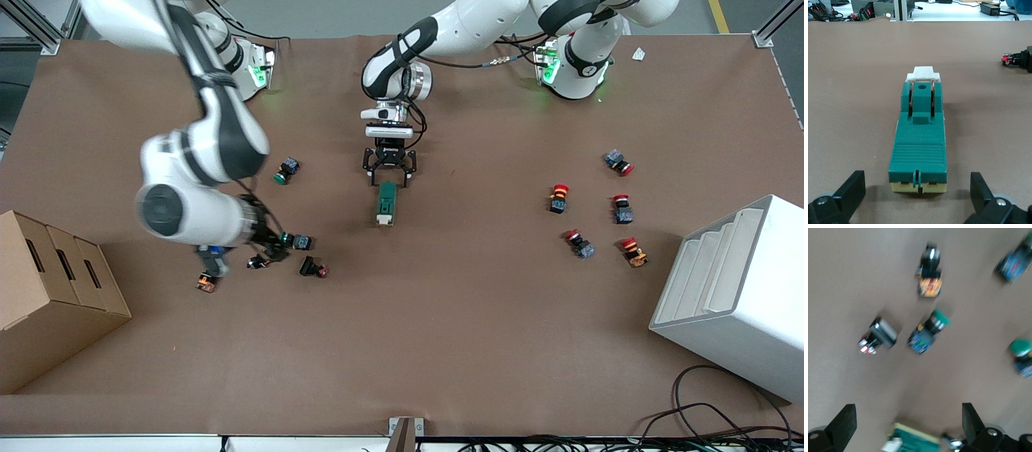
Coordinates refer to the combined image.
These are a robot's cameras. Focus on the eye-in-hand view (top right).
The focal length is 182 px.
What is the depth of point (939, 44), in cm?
44.4
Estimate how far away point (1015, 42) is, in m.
0.462
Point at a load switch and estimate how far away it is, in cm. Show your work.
Position in the image: (918, 140)
Edge pixels: (896, 129), (945, 129)
Size in pixels = 945 − 896 = 49 px
Physical size ≈ 4.4 cm
Distance = focal length × physical size ÷ size in pixels = 182 × 4.4 ÷ 49 = 16.3 cm
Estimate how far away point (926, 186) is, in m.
0.139
